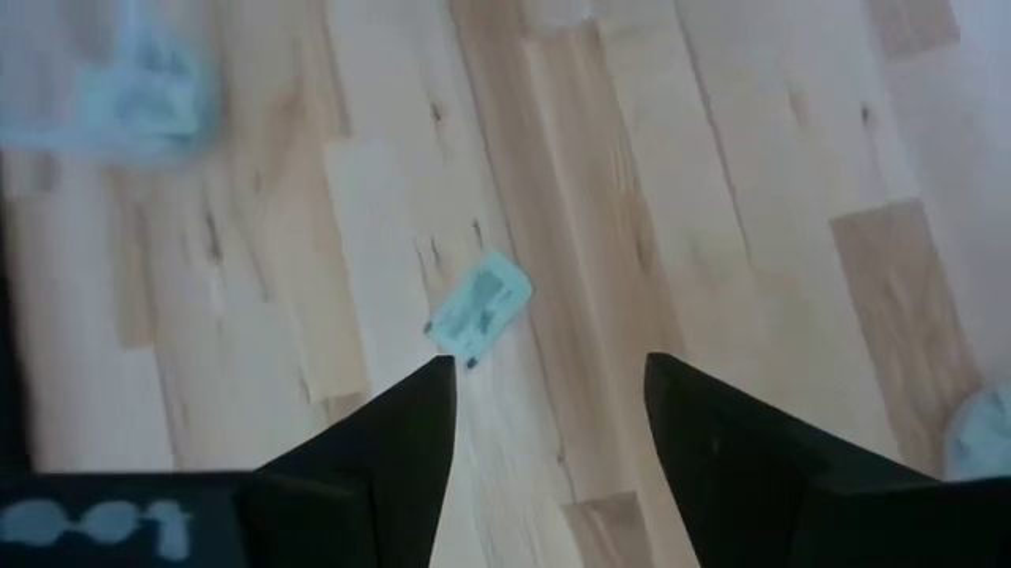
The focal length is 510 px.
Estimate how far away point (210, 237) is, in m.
0.31
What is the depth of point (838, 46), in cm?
26.9
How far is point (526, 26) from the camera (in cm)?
29.3
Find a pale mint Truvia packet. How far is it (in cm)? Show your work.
Position in the image: (476, 314)
Edges: (457, 289), (505, 328)
Span in the image = √((505 - 457)² + (328 - 289)²) = 62 px
Physical span ≈ 3.4 cm
Depth = focal length × physical span / span in the image = 510 × 3.4 / 62 = 28.0 cm
